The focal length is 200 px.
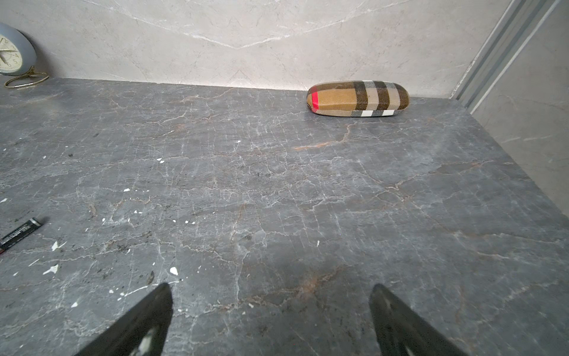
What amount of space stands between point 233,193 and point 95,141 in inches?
9.52

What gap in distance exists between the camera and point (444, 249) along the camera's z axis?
0.190 meters

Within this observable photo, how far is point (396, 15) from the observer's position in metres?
0.331

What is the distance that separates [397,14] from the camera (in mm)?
329

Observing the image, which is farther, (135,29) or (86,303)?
(135,29)

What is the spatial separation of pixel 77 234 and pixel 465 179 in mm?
443

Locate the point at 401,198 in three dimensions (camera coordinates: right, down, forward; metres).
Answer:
(0.148, 0.022, 0.228)

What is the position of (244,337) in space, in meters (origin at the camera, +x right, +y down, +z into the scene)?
(-0.021, 0.112, 0.150)

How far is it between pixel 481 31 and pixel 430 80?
3.32 inches

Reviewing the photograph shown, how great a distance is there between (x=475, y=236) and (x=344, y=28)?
0.346 meters

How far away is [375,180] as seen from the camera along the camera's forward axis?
246 millimetres

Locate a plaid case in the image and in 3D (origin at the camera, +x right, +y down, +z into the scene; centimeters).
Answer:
(357, 98), at (13.4, -11.7, 31.3)

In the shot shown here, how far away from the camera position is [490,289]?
0.554 feet

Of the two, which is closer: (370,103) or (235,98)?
(370,103)

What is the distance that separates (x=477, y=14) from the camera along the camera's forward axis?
1.049 feet

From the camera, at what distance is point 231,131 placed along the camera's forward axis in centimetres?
31.4

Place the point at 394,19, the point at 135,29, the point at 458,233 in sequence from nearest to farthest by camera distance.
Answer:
the point at 458,233 < the point at 394,19 < the point at 135,29

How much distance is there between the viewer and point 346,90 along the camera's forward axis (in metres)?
0.320
